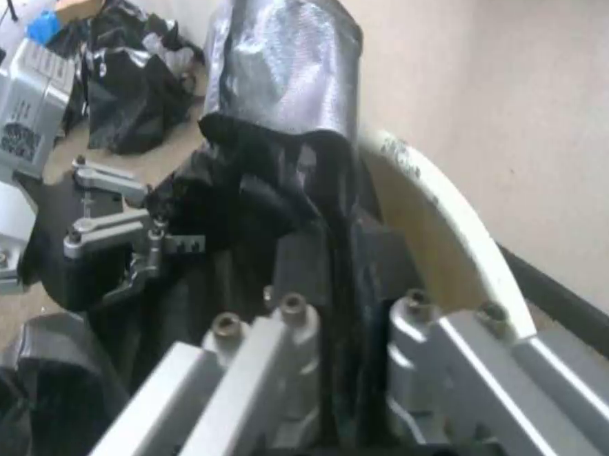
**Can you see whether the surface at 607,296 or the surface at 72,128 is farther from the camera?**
the surface at 72,128

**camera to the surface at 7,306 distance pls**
~29.5 inches

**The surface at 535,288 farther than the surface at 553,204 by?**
~3.3 inches

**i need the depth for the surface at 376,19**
~21.0 inches

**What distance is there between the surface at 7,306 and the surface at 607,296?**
~44.3 inches

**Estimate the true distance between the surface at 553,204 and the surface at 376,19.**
~13.1 inches

